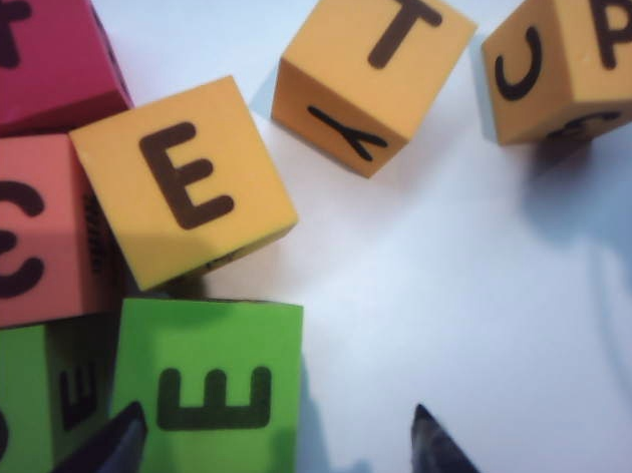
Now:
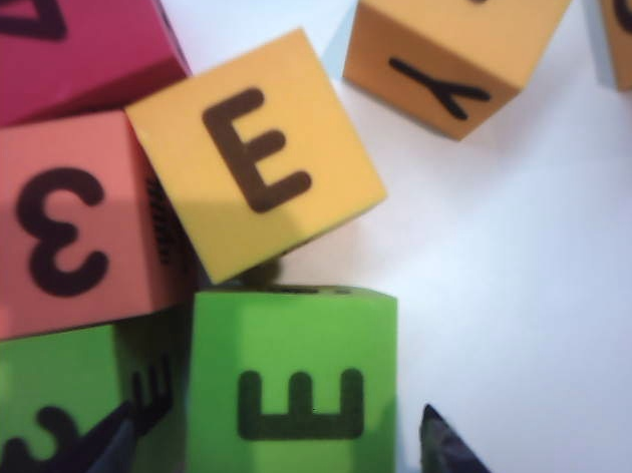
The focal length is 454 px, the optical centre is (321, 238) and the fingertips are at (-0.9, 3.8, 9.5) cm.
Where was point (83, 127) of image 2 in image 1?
[29, 147]
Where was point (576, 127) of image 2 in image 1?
[464, 173]
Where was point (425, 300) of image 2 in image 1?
[334, 312]
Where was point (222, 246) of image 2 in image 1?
[151, 256]
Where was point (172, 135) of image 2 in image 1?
[110, 158]
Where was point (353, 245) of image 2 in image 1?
[274, 265]
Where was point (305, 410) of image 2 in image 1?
[219, 403]
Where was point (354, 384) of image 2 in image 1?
[263, 379]
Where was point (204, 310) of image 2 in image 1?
[131, 313]
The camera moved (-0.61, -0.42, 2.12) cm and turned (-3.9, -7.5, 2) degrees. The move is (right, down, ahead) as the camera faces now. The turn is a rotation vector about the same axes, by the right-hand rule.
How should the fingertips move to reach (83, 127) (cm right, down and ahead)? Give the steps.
In image 1: (29, 147)
Lens distortion: small
Corrected for the turn = (29, 147) rotated by (3.9, 7.5, -2) degrees = (100, 131)
Disparity in x = 100 - 83 = 17 px
Pixels from centre = 100 - 321 = -221 px
Depth = (focal length × move right - pixels from centre × move ahead) / disparity = (454 × (-0.61) - (-221) × 2.12) / 17 = (-276.94 - (-468.52)) / 17 = 191.58 / 17 = 11.3 cm
Right of the camera = (x - centre x) × depth / focal length = (83 - 321) × 11.3 / 454 = -5.9 cm
Down from the camera = (y - centre y) × depth / focal length = (127 - 238) × 11.3 / 454 = -2.8 cm
Offset = (right, down, depth) - fingertips = (-5.9, -2.8, 11.3) - (-0.9, 3.8, 9.5) = (-5.0, -6.6, 1.8) cm
Between the fingers? no
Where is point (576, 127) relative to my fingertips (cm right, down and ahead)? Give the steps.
In image 1: (464, 173)
Lens distortion: small
Corrected for the turn = (464, 173) rotated by (3.9, 7.5, -2) degrees = (532, 130)
Disparity in x = 532 - 576 = -44 px
Pixels from centre = 532 - 321 = 211 px
Depth = (focal length × move right - pixels from centre × move ahead) / disparity = (454 × (-0.61) - 211 × 2.12) / (-44) = (-276.94 - 447.32) / (-44) = -724.26 / (-44) = 16.5 cm
Right of the camera = (x - centre x) × depth / focal length = (576 - 321) × 16.5 / 454 = 9.3 cm
Down from the camera = (y - centre y) × depth / focal length = (127 - 238) × 16.5 / 454 = -4.0 cm
Offset = (right, down, depth) - fingertips = (9.3, -4.0, 16.5) - (-0.9, 3.8, 9.5) = (10.2, -7.8, 7.0) cm
Between the fingers? no
